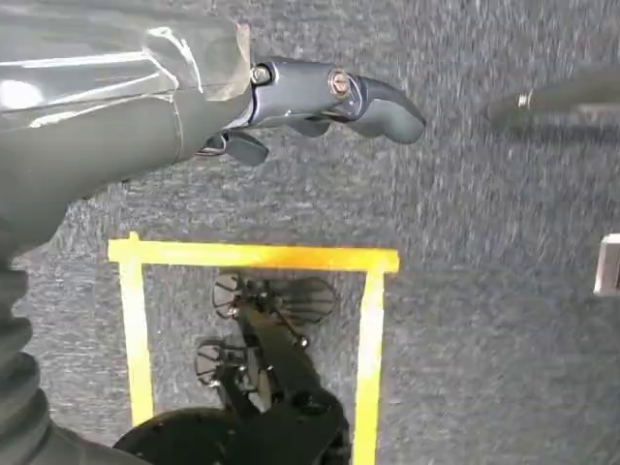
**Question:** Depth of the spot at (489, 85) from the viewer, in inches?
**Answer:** 15.6 inches

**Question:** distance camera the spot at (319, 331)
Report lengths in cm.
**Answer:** 44.3 centimeters

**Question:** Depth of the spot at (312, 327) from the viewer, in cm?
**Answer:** 44.3 centimeters

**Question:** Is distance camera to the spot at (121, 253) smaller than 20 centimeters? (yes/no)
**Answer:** no

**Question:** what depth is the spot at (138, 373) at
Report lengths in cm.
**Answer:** 45.9 centimeters

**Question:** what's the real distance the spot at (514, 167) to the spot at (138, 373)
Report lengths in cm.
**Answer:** 45.1 centimeters

